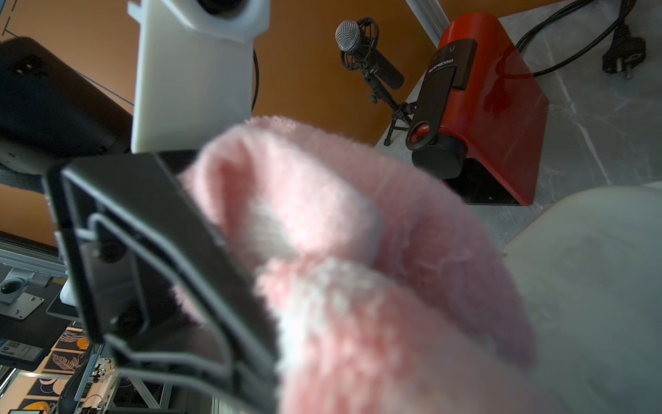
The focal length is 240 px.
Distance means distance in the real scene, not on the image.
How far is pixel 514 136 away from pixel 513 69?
90mm

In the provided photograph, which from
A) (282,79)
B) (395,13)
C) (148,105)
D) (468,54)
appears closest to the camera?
(148,105)

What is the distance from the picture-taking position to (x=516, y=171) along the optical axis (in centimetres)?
33.3

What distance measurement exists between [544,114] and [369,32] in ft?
1.148

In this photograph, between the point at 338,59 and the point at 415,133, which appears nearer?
the point at 415,133

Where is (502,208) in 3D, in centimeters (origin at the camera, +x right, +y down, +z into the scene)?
(27.0, 0.2, 37.9)

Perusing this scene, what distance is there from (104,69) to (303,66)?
1.400ft

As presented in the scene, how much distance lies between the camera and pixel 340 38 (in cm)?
47.8

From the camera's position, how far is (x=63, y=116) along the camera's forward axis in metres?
0.118

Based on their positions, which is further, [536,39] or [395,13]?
[395,13]

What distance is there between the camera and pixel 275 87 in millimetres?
586

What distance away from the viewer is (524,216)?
35.4 cm

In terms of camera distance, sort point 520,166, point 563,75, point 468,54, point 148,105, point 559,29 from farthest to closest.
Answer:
1. point 559,29
2. point 563,75
3. point 520,166
4. point 468,54
5. point 148,105

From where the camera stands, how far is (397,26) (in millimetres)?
653

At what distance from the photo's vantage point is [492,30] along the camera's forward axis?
311 millimetres

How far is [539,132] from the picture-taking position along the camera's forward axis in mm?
373

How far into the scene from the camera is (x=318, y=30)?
0.580 m

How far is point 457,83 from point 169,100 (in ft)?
1.024

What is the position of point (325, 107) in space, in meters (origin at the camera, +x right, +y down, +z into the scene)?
(-0.017, -0.259, 0.650)

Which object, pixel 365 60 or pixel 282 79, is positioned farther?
pixel 282 79

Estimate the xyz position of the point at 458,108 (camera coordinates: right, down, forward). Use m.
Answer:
(0.151, -0.109, 0.281)

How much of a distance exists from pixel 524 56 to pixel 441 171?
0.361 m

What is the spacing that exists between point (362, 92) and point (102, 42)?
59.9 cm
